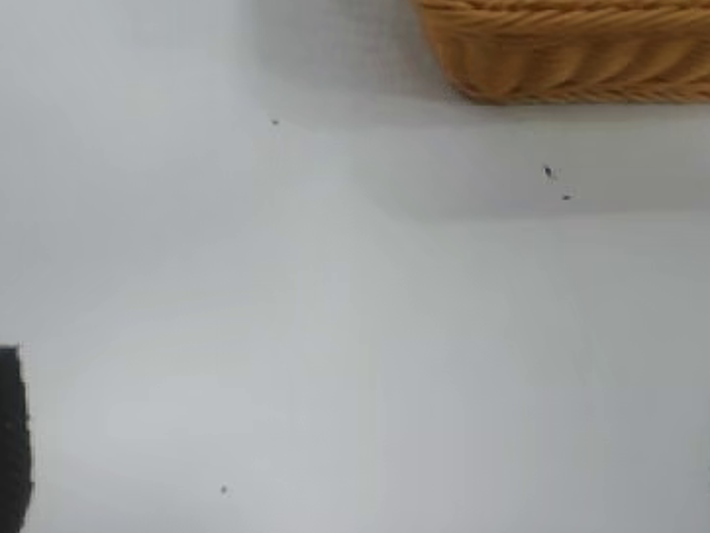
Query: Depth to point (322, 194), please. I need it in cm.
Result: 36.4 centimetres.
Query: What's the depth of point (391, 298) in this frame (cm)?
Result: 34.2 centimetres.
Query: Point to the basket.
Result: (691, 53)
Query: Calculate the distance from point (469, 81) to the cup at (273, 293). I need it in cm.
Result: I'd need a view that shows the cup, and this one doesn't.
